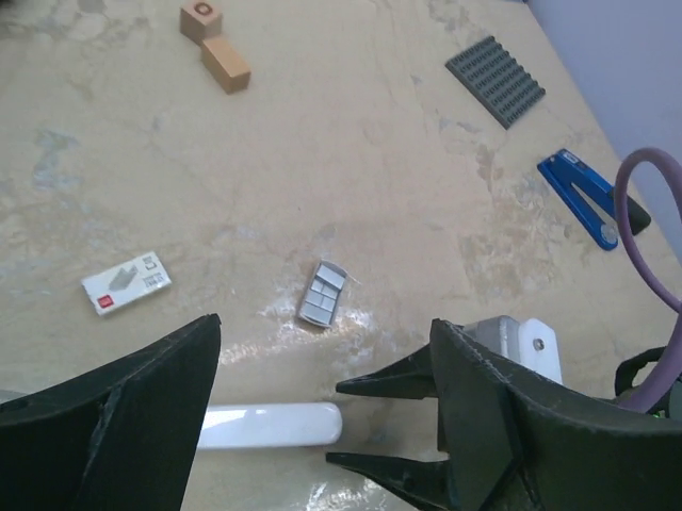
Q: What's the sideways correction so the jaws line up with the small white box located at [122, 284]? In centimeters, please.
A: Left 16 cm
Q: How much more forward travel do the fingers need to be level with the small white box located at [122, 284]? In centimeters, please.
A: 11 cm
